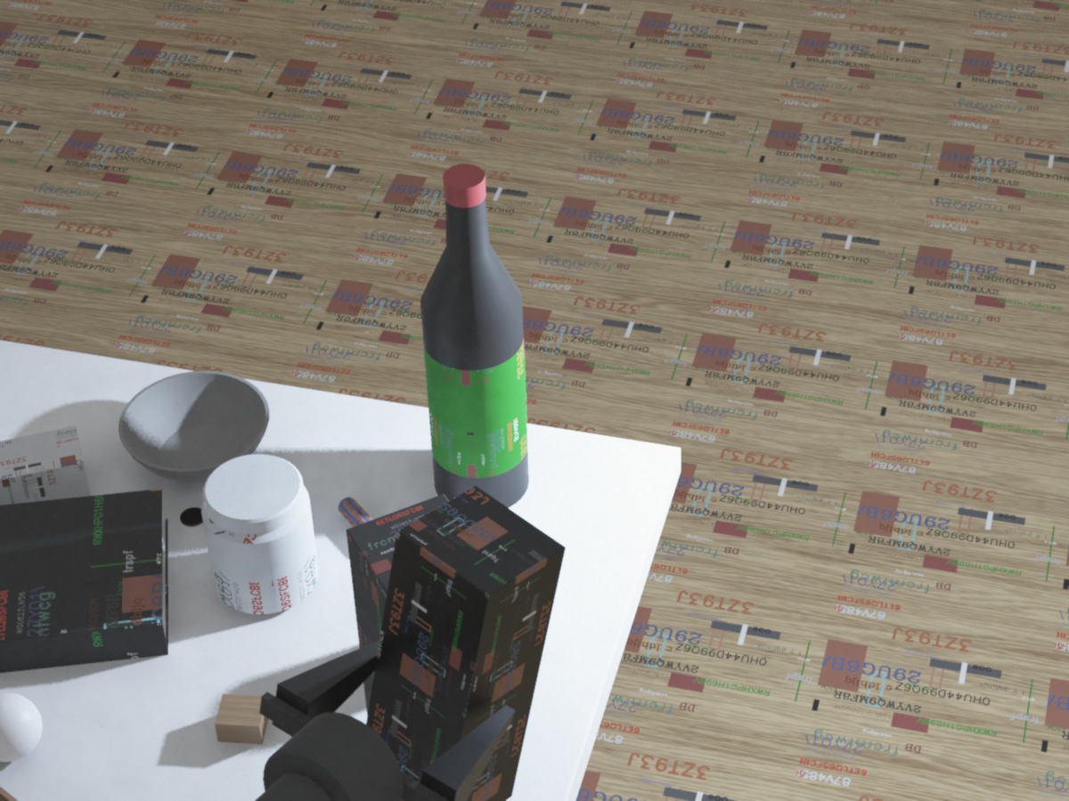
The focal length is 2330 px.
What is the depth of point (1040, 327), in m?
3.038
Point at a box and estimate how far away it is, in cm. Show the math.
Pixel: (463, 635)
Edges: (382, 624), (540, 658)
Span in pixels = √((540 − 382)² + (658 − 624)²) = 162 px
True span ≈ 9.2 cm
Distance = focal length × true span / span in pixels = 2330 × 9.2 / 162 = 132.3 cm
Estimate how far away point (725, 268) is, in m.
3.148
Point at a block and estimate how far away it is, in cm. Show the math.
Pixel: (240, 720)
Edges: (240, 742), (243, 695)
Span in pixels = √((243 − 240)² + (742 − 695)²) = 47 px
True span ≈ 3.4 cm
Distance = focal length × true span / span in pixels = 2330 × 3.4 / 47 = 168.6 cm
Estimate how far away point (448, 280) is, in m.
1.702
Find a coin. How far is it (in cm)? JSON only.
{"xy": [191, 517], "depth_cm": 183.7}
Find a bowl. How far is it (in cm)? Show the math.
Pixel: (193, 424)
Edges: (133, 457), (257, 387)
Span in pixels = √((257 − 133)² + (457 − 387)²) = 142 px
True span ≈ 11.5 cm
Distance = focal length × true span / span in pixels = 2330 × 11.5 / 142 = 188.7 cm
